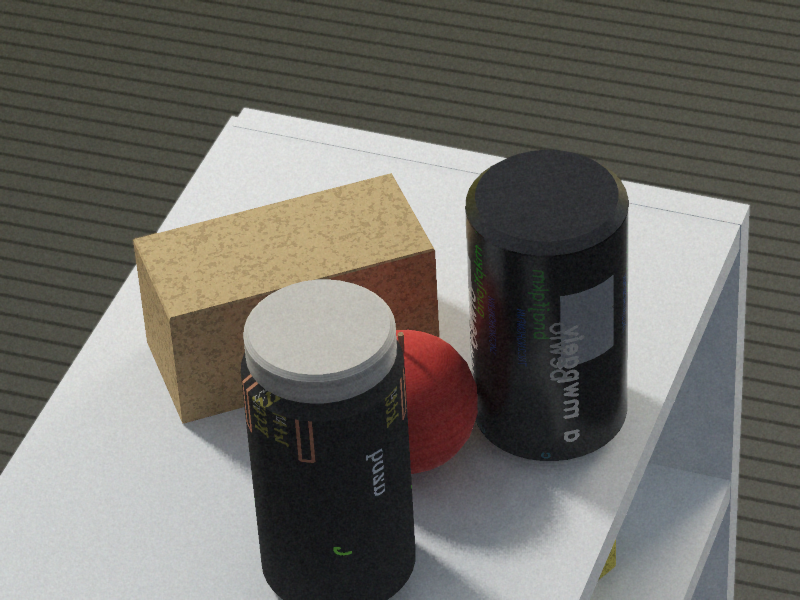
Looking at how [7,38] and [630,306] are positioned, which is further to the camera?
[7,38]

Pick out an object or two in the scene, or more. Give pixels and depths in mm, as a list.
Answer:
- box (265, 257): 1298 mm

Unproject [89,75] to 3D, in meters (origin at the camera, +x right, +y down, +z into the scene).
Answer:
(-0.342, -0.247, 3.352)

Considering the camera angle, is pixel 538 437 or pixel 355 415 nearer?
pixel 355 415

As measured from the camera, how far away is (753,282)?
3.045 metres

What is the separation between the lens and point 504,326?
4.058ft

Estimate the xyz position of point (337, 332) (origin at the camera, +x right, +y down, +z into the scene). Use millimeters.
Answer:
(-24, 12, 1153)

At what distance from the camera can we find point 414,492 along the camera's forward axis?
50.20 inches

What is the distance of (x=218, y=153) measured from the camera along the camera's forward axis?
1452 mm

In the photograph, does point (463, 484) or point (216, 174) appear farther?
point (216, 174)

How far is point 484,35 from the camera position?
3375 mm

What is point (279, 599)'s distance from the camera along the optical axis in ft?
4.045

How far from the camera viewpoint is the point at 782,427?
2888 millimetres

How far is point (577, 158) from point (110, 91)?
212.9 cm

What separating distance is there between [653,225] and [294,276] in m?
0.196

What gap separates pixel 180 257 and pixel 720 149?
6.425 ft

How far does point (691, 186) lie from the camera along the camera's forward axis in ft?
10.374

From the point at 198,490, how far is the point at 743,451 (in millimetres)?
1637
